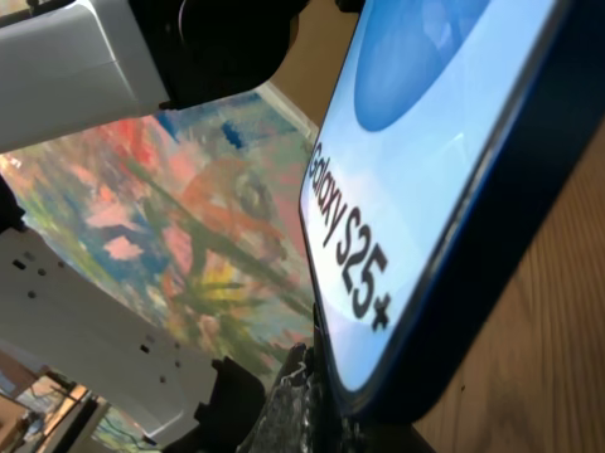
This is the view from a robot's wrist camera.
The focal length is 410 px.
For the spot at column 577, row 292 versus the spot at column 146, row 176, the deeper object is the spot at column 146, row 176.
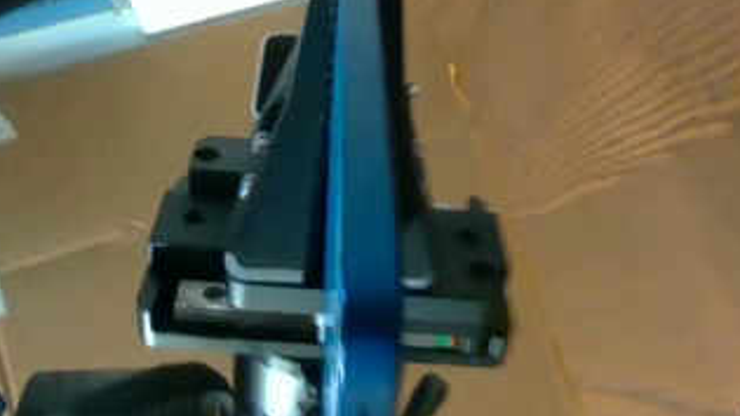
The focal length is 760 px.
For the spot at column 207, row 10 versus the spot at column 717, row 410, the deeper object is the spot at column 207, row 10.
